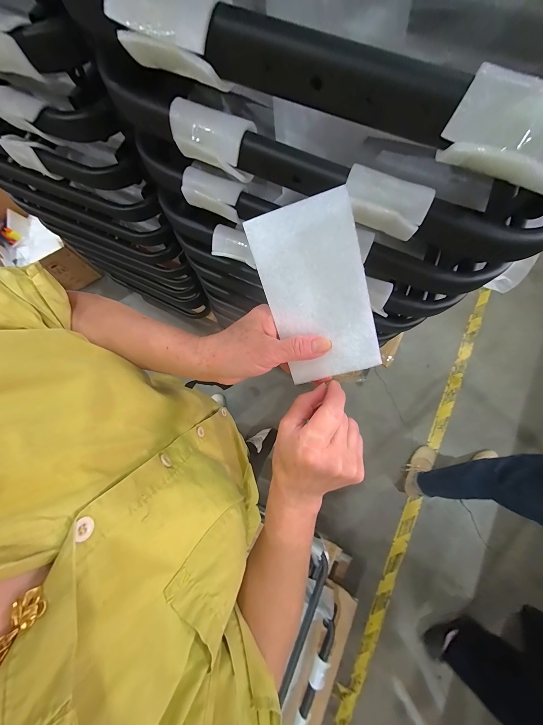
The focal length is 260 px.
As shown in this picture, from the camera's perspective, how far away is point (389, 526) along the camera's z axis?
1.174 m

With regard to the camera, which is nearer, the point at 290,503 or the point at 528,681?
the point at 290,503

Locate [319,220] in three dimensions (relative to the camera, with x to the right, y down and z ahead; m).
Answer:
(0.036, -0.106, 0.194)

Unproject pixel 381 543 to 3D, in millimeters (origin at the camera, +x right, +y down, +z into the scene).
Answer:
(501, 821, 1174)

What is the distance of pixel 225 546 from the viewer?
0.210 metres

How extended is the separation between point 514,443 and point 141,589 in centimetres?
163.9

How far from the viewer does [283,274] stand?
0.207 m

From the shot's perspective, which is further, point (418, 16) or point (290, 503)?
point (418, 16)

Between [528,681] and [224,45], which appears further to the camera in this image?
[528,681]

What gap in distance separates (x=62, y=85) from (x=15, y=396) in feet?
1.504

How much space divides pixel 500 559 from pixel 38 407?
186.0 cm

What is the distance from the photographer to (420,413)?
1.243 metres

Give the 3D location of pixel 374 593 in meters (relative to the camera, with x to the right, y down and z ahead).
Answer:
(0.450, 1.001, 1.123)

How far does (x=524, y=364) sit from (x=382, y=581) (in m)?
1.283

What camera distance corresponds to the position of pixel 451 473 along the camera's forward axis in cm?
93.2

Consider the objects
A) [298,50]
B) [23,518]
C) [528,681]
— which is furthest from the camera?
[528,681]

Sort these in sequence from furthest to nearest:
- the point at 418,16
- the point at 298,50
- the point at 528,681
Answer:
the point at 528,681 → the point at 418,16 → the point at 298,50

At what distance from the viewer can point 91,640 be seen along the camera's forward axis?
0.433 ft

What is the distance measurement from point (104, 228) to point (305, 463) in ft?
2.418

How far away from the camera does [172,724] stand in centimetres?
14.5

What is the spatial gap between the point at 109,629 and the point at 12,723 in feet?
0.141

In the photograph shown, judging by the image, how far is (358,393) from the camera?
4.284 ft

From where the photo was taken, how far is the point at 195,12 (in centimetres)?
17.3
